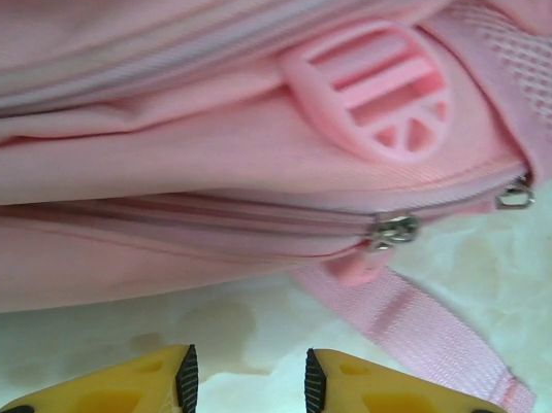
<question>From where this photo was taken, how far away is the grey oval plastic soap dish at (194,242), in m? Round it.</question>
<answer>grey oval plastic soap dish not visible</answer>
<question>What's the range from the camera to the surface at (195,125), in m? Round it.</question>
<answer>0.09</answer>
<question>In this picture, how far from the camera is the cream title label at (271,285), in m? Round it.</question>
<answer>not in view</answer>
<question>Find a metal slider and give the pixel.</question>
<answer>(394,229)</answer>
